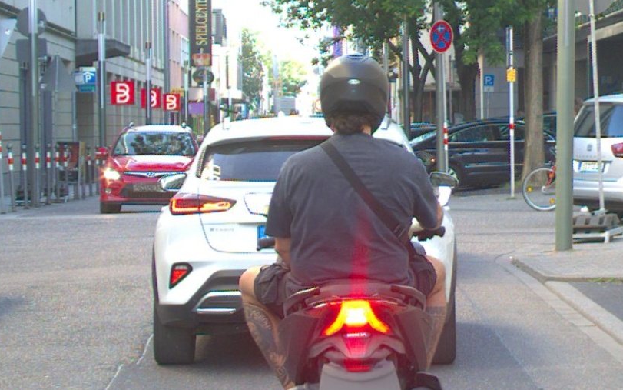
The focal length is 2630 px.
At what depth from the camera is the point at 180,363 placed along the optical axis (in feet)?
51.2

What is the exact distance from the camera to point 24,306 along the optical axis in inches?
828

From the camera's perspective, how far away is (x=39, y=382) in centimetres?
1507

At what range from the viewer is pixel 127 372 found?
51.2ft
